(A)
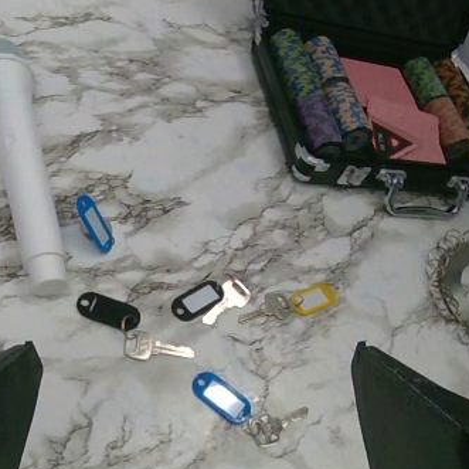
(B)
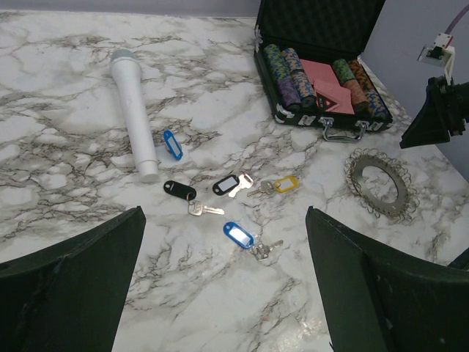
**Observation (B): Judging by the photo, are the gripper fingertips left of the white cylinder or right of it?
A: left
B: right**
B

